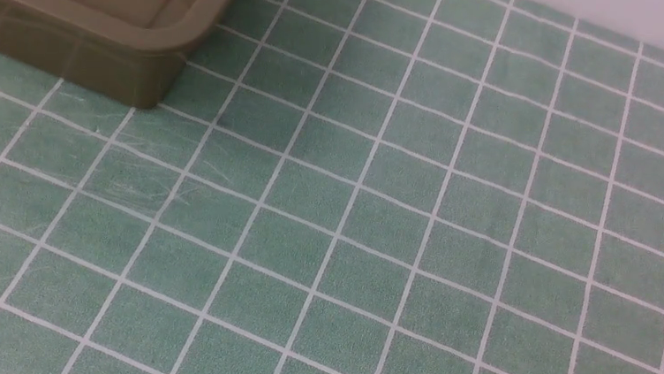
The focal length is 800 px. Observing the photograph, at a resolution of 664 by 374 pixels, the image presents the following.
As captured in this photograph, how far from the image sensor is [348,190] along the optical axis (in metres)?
0.481

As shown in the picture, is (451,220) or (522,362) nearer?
(522,362)

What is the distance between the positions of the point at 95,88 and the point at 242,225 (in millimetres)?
125

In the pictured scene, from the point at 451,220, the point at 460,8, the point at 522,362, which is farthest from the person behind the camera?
the point at 460,8

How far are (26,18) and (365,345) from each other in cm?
25.3

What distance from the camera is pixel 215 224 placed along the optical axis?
1.469 feet

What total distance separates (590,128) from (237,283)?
0.266 meters

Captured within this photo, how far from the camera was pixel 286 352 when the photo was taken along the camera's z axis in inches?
16.25

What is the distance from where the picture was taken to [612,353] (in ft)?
1.494

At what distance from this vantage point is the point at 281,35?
21.32 inches

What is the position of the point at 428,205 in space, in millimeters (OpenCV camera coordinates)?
(58, 11, 487)

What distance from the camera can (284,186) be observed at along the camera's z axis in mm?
473

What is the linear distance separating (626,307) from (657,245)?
0.054 metres

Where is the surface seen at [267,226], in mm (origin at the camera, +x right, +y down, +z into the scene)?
(-37, 23, 454)

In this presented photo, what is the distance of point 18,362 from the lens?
37.8 cm

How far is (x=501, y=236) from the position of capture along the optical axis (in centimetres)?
48.5

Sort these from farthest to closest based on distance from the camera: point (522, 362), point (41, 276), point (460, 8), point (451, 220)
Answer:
point (460, 8), point (451, 220), point (522, 362), point (41, 276)

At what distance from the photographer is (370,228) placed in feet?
1.538

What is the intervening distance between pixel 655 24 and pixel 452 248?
0.251m

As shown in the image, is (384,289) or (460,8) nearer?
(384,289)

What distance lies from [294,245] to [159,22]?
0.182 m

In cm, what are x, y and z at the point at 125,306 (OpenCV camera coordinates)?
(-10.7, 6.2, 40.8)
